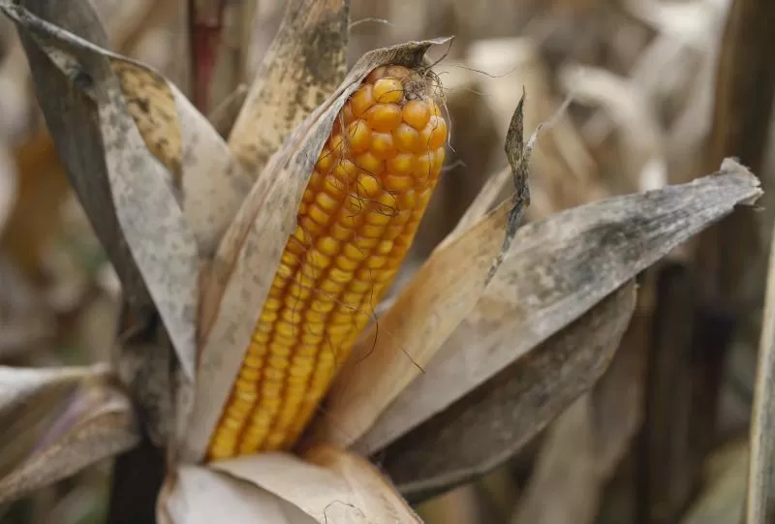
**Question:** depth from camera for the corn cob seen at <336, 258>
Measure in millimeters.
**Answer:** 385 mm

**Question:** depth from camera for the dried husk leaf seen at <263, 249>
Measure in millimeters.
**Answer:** 398 mm

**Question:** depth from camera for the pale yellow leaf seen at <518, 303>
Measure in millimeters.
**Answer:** 442 mm

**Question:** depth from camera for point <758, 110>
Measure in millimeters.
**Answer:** 533 mm

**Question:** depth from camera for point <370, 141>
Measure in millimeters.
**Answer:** 353 mm

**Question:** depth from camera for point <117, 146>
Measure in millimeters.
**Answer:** 418 mm

